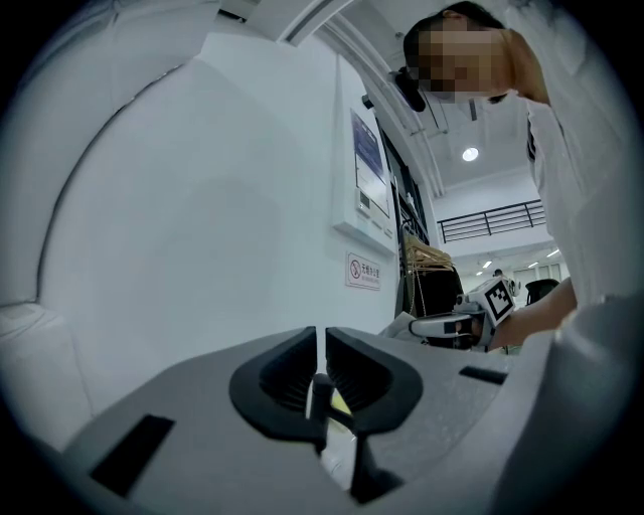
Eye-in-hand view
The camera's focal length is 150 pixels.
Prompt: Find the depth of the point at column 220, row 292. Report lengths in millimeters. Answer in JSON.
Response: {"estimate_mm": 234}

Prompt: Depth estimate for the point at column 185, row 276, please. Report lengths in millimeters. Answer in JSON.
Response: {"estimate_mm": 197}

Prompt: Distance from camera to the point at column 256, row 282: does it exceed 520 mm? Answer in JSON.
Response: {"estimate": false}

Prompt: Depth to the point at column 390, row 171, please. Report lengths in millimeters. Answer in JSON.
Response: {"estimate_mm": 2029}

Prompt: Find the distance between the point at column 365, row 328 and the camera. Report lengths in millimeters. Answer in JSON.
Response: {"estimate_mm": 528}

